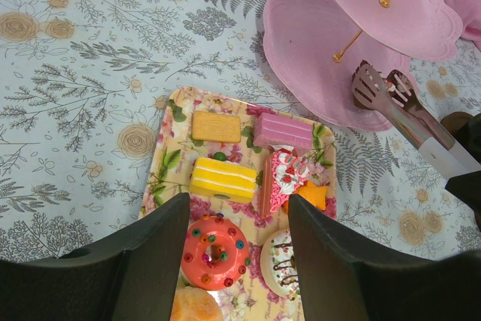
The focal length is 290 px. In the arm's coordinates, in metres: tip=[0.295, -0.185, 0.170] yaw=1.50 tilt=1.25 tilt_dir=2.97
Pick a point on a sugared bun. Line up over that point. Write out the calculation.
Sugared bun: pixel (196, 307)
Spot straight below the gripper: (198, 231)
Error right in the image ≈ 0.001 m
Error up in the image ≈ -0.063 m
Image right, in the arm's axes = (cos(yaw), sin(yaw)) = (cos(1.50), sin(1.50)) = (0.071, 0.997)
Image up, in the arm's axes = (-sin(yaw), cos(yaw)) = (-0.997, 0.071)
Move = error right · image right + error up · image up = 0.001 · (0.071, 0.997) + (-0.063) · (-0.997, 0.071) = (0.063, -0.003) m
Target = tip + move = (0.295, -0.185) + (0.063, -0.003) = (0.358, -0.188) m
Length of the move = √(0.063² + (-0.003)²) = 0.063 m
Lined up before the move (within 0.02 m)? 0.063 ≥ 0.02, so no
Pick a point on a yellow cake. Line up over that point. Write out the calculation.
Yellow cake: pixel (224, 180)
Spot straight below the gripper: (198, 231)
Error right in the image ≈ 0.023 m
Error up in the image ≈ 0.052 m
Image right, in the arm's axes = (cos(yaw), sin(yaw)) = (cos(1.50), sin(1.50)) = (0.071, 0.997)
Image up, in the arm's axes = (-sin(yaw), cos(yaw)) = (-0.997, 0.071)
Move = error right · image right + error up · image up = 0.023 · (0.071, 0.997) + 0.052 · (-0.997, 0.071) = (-0.050, 0.027) m
Target = tip + move = (0.295, -0.185) + (-0.050, 0.027) = (0.245, -0.158) m
Length of the move = √((-0.050)² + 0.027²) = 0.057 m
Lined up before the move (within 0.02 m)? 0.057 ≥ 0.02, so no
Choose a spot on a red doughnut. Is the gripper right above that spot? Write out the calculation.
Red doughnut: pixel (214, 264)
Spot straight below the gripper: (198, 231)
Error right in the image ≈ 0.016 m
Error up in the image ≈ -0.028 m
Image right, in the arm's axes = (cos(yaw), sin(yaw)) = (cos(1.50), sin(1.50)) = (0.071, 0.997)
Image up, in the arm's axes = (-sin(yaw), cos(yaw)) = (-0.997, 0.071)
Move = error right · image right + error up · image up = 0.016 · (0.071, 0.997) + (-0.028) · (-0.997, 0.071) = (0.029, 0.014) m
Target = tip + move = (0.295, -0.185) + (0.029, 0.014) = (0.324, -0.171) m
Length of the move = √(0.029² + 0.014²) = 0.032 m
Lined up (within 0.02 m)? 0.032 ≥ 0.02, so no
